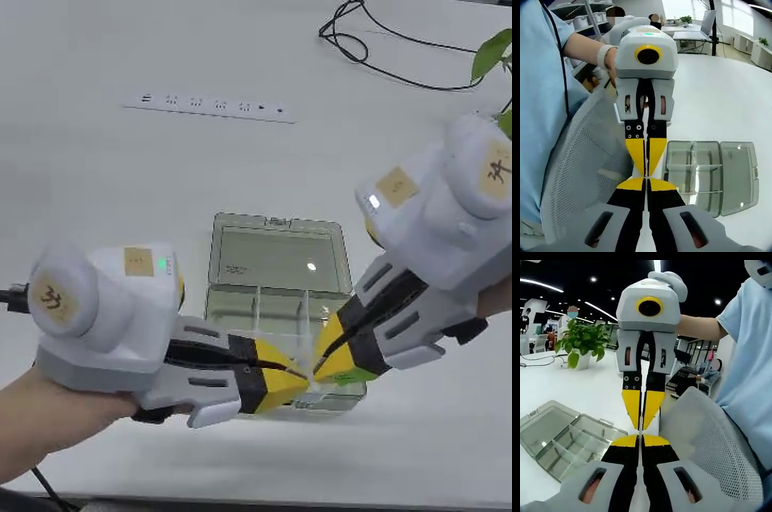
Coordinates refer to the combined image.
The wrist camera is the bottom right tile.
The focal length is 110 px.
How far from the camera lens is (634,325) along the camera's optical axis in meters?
0.124

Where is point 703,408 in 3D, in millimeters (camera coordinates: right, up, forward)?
(151, -58, 261)

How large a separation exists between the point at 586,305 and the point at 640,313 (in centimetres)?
547.9

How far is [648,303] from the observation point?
86 mm

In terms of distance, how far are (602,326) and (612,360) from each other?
487 mm

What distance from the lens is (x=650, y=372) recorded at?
0.417ft

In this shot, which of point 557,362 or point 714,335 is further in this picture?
point 557,362

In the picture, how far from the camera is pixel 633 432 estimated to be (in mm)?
279

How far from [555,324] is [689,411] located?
5572 mm

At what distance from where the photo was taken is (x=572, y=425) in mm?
180

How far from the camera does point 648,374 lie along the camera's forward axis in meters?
0.126

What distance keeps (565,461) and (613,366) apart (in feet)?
2.584

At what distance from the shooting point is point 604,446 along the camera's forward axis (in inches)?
8.07

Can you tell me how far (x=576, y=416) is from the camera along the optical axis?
21.4cm

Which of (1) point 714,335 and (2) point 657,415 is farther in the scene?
(2) point 657,415

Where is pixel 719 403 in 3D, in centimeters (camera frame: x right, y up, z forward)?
(18.7, -4.4, 23.2)

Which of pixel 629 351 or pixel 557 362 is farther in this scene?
pixel 557 362
